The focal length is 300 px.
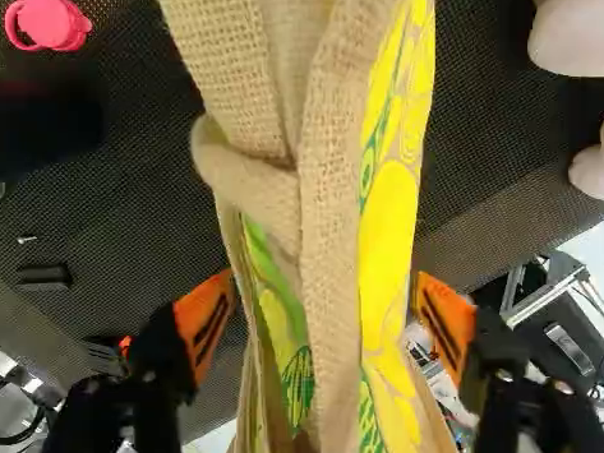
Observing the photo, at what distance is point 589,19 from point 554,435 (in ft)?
0.928

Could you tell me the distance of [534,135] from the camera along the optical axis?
0.328 m

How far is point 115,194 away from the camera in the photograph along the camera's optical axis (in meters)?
0.373

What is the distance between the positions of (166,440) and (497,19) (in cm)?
41.1

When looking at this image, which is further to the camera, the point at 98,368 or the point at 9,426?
the point at 9,426

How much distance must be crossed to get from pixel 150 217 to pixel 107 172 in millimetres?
66

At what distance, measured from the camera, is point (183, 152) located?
353mm

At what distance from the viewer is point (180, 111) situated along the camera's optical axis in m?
0.337

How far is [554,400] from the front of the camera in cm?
9.6

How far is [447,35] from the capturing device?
29.9 cm

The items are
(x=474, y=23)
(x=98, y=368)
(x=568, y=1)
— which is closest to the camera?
(x=568, y=1)

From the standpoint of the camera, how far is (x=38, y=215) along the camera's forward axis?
15.26 inches

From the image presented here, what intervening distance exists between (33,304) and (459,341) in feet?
1.771

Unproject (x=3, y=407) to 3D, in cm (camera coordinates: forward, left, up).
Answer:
(73.4, 69.4, -42.2)

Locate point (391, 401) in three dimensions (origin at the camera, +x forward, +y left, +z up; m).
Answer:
(0.239, -0.072, -0.141)

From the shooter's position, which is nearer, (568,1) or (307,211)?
(307,211)

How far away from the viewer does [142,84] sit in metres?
0.329

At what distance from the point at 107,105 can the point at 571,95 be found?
503mm

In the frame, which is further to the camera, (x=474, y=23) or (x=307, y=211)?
(x=474, y=23)

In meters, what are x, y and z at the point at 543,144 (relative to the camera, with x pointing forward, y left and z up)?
(0.330, -0.280, 0.095)

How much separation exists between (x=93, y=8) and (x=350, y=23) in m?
0.367

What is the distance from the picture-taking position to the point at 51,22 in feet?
0.951

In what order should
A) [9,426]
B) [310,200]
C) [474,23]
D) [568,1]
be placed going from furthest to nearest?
[9,426], [474,23], [568,1], [310,200]
